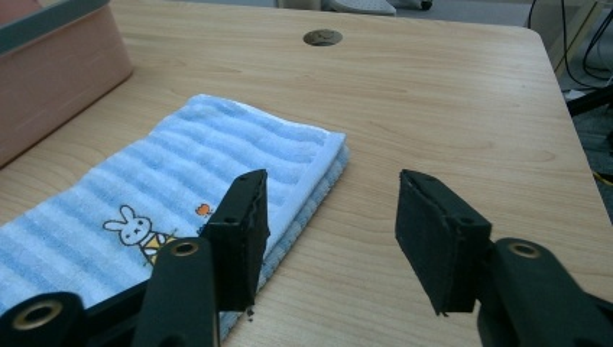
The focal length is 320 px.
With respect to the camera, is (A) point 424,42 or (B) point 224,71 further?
(A) point 424,42

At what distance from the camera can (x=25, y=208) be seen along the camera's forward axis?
223 mm

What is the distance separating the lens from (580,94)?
1.228 metres

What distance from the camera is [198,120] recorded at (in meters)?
0.255

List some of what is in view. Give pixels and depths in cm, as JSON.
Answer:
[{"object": "towel", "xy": [179, 185], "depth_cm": 21.0}]

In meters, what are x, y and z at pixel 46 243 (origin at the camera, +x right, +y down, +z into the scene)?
(-0.150, 0.041, 0.181)

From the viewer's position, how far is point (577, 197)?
0.675 ft

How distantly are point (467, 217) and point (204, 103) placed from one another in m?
0.240

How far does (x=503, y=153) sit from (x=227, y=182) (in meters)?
0.205

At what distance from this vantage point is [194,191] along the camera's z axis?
0.208 meters

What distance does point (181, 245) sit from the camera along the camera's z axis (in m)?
0.068

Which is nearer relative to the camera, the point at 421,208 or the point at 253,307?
the point at 421,208

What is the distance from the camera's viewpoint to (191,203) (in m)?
0.202

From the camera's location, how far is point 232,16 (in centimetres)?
45.5

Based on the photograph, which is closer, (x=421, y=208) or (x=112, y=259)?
(x=421, y=208)

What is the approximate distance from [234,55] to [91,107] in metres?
0.160

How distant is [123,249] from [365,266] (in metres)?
0.140

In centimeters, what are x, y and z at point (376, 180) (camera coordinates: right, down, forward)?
(5.0, 0.5, 22.5)
